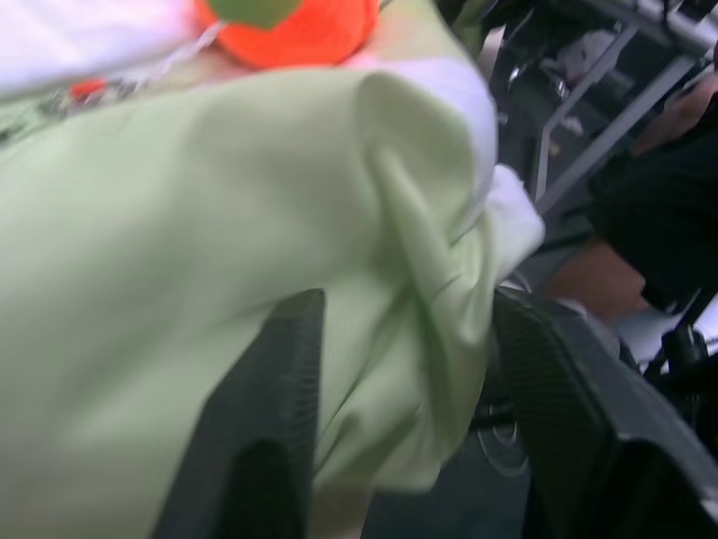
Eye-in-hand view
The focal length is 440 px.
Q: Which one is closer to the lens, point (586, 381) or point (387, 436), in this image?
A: The closer one is point (586, 381).
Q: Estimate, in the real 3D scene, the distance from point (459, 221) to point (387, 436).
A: It comes to 5.4 cm.
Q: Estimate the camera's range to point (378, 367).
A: 10.8 cm, roughly.
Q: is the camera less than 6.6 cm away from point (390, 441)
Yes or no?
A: no
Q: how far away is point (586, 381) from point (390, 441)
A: Looks like 5.2 cm.
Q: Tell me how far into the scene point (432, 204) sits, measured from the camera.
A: 10.2 cm or so.
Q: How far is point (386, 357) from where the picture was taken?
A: Roughly 11.0 cm.
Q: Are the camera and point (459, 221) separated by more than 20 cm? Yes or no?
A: no
